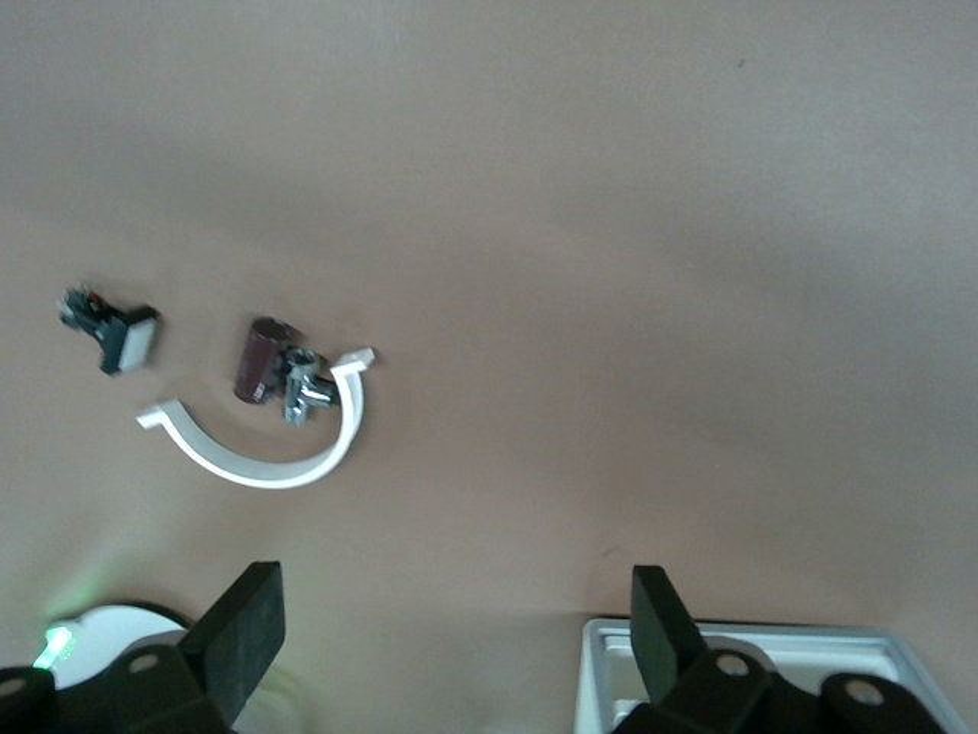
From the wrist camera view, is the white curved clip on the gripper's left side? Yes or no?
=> Yes
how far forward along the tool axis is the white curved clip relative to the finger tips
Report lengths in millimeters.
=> 323 millimetres
